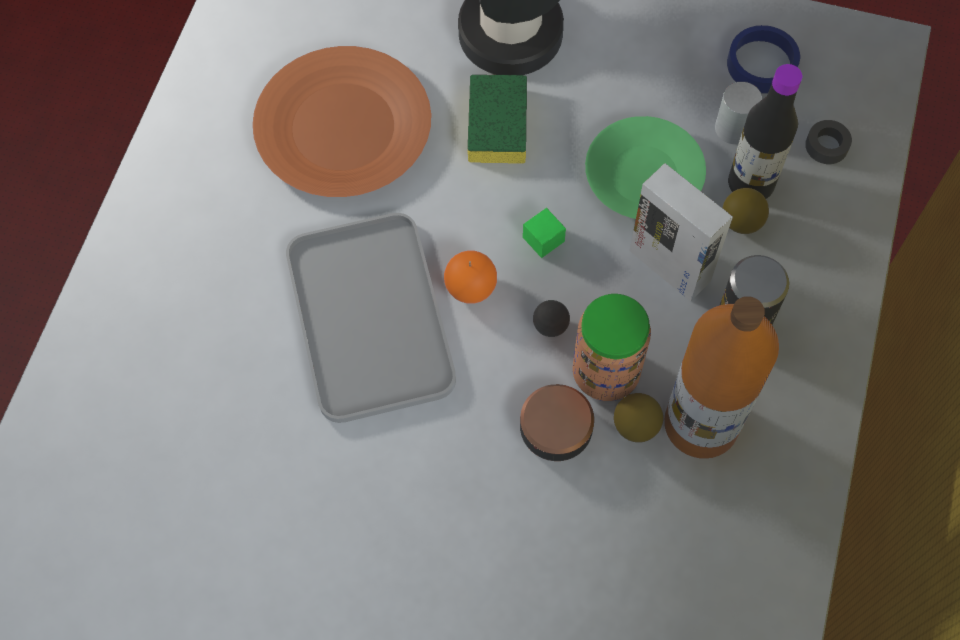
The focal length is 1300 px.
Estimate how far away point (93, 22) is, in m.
2.89
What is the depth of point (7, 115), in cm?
279.4
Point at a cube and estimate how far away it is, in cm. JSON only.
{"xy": [544, 232], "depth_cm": 158.9}
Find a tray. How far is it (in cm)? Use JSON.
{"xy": [369, 318], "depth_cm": 158.1}
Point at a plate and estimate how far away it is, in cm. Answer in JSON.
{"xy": [638, 158], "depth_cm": 166.9}
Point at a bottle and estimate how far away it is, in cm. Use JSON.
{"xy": [767, 135], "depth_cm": 151.4}
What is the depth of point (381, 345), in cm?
156.6
